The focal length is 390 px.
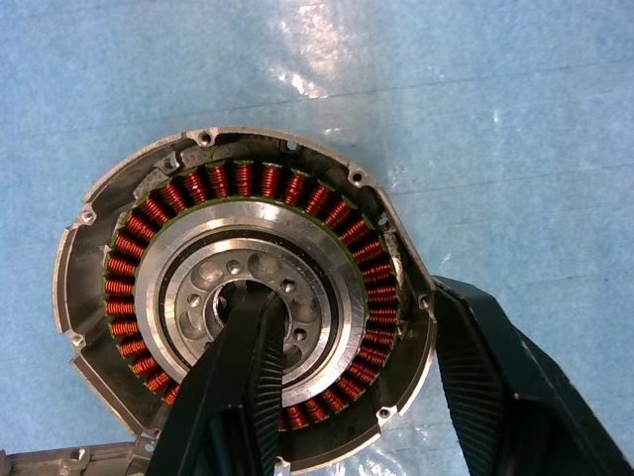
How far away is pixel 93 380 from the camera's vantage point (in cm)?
11.0

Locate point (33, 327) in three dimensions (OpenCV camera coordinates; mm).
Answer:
(-104, 31, 140)

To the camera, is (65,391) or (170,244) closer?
(170,244)

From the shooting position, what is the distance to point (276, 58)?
0.397 ft

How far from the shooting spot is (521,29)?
118 mm

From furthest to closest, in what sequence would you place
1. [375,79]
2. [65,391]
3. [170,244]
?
[65,391], [375,79], [170,244]

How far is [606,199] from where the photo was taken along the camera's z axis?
0.127m

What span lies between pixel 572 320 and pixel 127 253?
0.483ft

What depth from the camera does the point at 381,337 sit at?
0.352 ft

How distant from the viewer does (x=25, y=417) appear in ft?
0.487

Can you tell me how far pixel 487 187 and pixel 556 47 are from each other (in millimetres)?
47

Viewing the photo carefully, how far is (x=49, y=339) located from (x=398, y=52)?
15.8cm

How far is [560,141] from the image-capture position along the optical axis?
4.88 inches

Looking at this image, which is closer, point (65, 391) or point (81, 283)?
point (81, 283)

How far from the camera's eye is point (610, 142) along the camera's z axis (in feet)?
0.406

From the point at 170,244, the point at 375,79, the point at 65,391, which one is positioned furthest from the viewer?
the point at 65,391

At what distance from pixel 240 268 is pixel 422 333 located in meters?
0.052

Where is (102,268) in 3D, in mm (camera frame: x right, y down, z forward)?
(-65, 8, 116)

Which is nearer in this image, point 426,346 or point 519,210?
point 426,346

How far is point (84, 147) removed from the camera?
128mm

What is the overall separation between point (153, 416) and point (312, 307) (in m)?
0.058

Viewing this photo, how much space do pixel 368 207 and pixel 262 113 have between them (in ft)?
0.160

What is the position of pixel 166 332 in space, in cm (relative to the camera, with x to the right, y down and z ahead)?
(-4.2, 2.5, 10.8)
